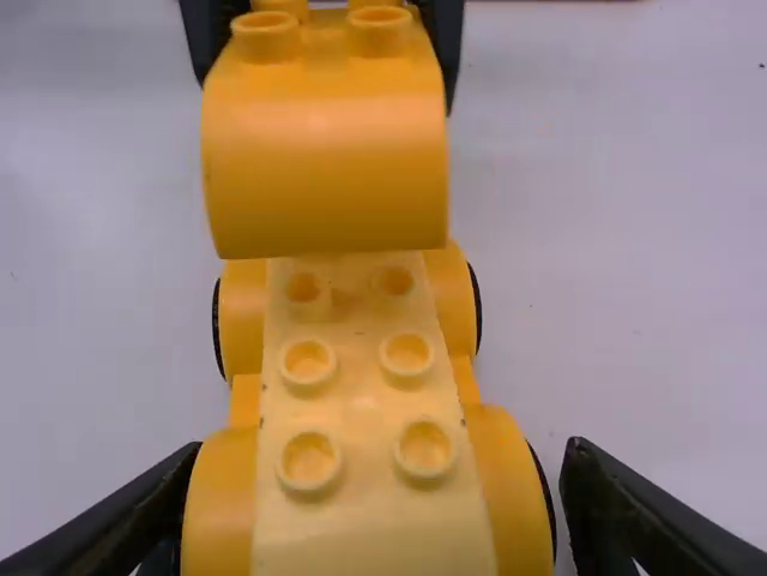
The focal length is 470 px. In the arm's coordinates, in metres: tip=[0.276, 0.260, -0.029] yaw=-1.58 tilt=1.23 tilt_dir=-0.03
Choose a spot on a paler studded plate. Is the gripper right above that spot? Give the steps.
Paler studded plate: pixel (366, 517)
Spot straight below the gripper: (388, 465)
Offset right in the picture: about -0.004 m
Offset up in the picture: about -0.021 m
Picture right, in the arm's axes = (cos(yaw), sin(yaw)) = (cos(-1.58), sin(-1.58)) = (-0.009, -1.000)
Picture up, in the arm's axes = (-sin(yaw), cos(yaw)) = (1.000, -0.009)
Move = offset right * picture right + offset up * picture up = -0.004 * (-0.009, -1.000) + (-0.021) * (1.000, -0.009) = (-0.021, 0.004) m
Target = tip + move = (0.276, 0.260) + (-0.021, 0.004) = (0.255, 0.264) m
Length of the move = sqrt((-0.021)^2 + 0.004^2) = 0.021 m
Lined up (within 0.02 m)? 0.021 >= 0.02, so no
